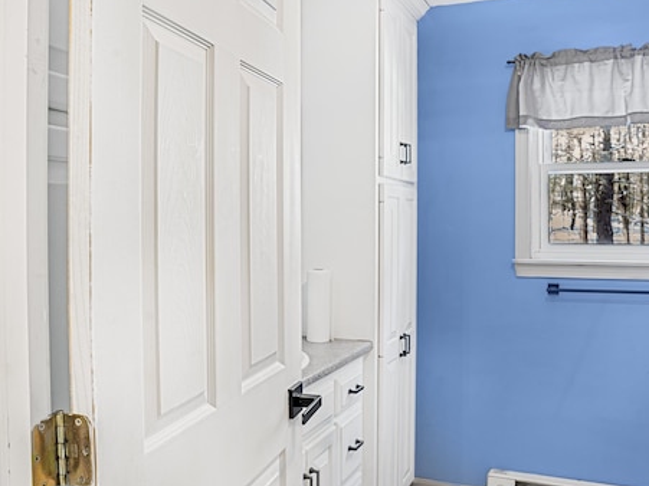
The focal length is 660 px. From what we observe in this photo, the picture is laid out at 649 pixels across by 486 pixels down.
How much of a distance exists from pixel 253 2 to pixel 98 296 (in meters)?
0.74

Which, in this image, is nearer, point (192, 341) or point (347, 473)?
point (192, 341)

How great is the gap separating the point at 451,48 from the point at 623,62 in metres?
0.78

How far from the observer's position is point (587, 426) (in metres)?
3.05

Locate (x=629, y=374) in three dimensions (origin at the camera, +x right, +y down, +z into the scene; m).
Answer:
(1.36, 0.59, 2.97)

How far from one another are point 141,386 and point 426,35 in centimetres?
274

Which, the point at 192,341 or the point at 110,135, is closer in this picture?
the point at 110,135

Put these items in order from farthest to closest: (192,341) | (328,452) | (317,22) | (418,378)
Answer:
(418,378) → (317,22) → (328,452) → (192,341)

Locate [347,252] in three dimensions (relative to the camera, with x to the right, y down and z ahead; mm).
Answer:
(95, 39, 2766)

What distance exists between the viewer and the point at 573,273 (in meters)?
3.04

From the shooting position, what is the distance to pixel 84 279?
82cm

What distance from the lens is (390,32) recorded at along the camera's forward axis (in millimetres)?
2846

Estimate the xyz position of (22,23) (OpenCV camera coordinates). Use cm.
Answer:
(-36, -26, 80)

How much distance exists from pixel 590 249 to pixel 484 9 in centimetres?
124

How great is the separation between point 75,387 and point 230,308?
1.34 ft

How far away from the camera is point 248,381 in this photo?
1286mm

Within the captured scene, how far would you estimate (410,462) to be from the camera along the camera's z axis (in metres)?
3.25

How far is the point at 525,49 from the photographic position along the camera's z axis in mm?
3104

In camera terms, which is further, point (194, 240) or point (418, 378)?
point (418, 378)

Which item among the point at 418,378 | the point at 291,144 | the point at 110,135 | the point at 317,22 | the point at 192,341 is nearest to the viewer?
the point at 110,135

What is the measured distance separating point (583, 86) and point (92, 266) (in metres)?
2.70

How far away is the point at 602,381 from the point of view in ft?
9.91

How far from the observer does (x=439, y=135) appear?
325cm
